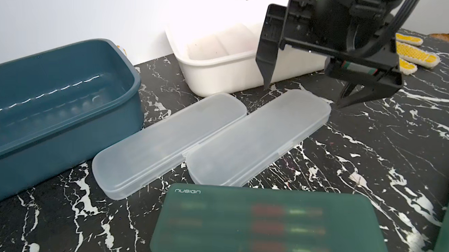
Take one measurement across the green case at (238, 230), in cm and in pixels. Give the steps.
Actual size ~ 19.5 cm
Edge pixels: (156, 225), (383, 239)
Size in pixels = sqrt((383 - 156)**2 + (239 - 225)**2) = 227 px
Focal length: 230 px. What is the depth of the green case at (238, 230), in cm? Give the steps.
Distance from the camera = focal length * actual size / size in pixels = 230 * 19.5 / 227 = 19.8 cm
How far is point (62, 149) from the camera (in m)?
0.27
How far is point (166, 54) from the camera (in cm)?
55.8
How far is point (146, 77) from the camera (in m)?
0.46
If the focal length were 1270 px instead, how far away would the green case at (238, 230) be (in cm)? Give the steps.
Distance from the camera = focal length * actual size / size in pixels = 1270 * 19.5 / 227 = 109.1 cm
